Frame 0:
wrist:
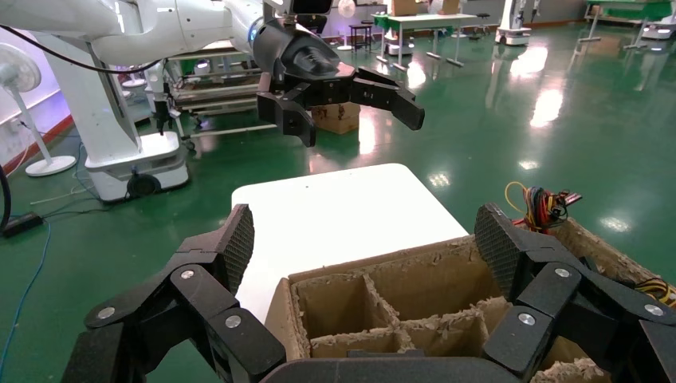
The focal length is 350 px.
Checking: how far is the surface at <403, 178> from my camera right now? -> I'd say 45 inches.
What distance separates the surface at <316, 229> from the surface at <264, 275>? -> roughly 8 inches
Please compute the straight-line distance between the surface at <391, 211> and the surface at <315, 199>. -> Somewhere around 9 inches.
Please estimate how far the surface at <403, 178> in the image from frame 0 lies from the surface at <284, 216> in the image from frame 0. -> Around 16 inches, point to point.
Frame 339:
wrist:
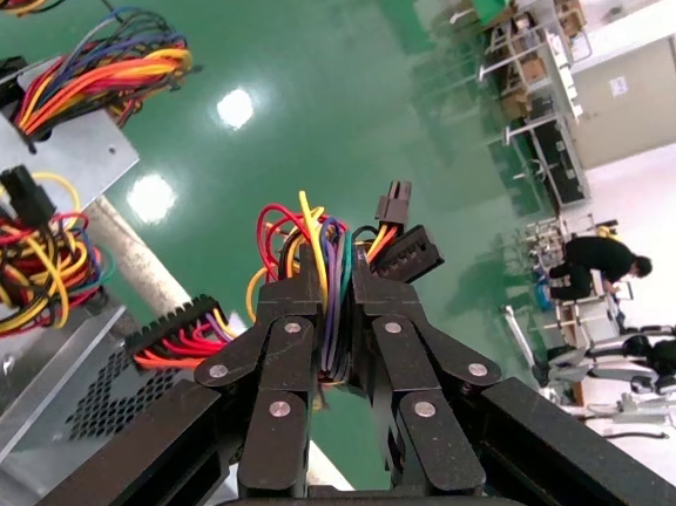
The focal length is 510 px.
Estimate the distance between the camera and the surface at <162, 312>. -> About 14 inches.
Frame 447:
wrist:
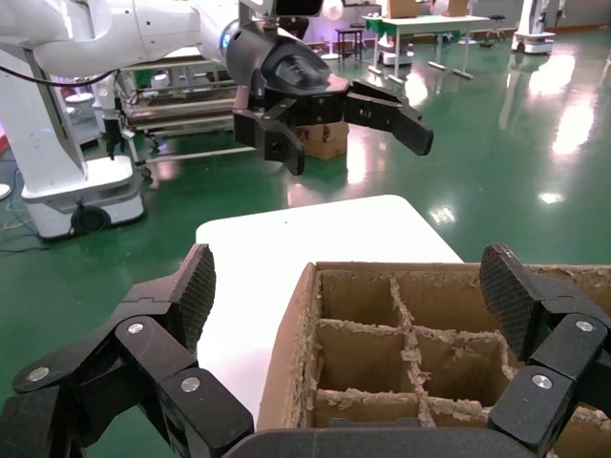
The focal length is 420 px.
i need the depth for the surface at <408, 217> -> 44 inches.
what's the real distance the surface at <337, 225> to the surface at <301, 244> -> 5 inches or so.
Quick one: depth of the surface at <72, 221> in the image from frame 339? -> Estimated at 8 inches.
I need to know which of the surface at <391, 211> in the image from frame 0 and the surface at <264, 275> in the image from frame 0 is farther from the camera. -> Farther: the surface at <391, 211> in the image from frame 0
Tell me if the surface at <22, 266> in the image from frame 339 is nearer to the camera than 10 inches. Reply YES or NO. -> YES
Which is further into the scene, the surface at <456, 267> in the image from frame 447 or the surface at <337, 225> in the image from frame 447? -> It would be the surface at <337, 225> in the image from frame 447.
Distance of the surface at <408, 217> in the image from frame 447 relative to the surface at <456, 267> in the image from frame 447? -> Best guess: 27 inches.
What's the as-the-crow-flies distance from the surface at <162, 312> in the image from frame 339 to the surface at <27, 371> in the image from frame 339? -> Somewhere around 4 inches.
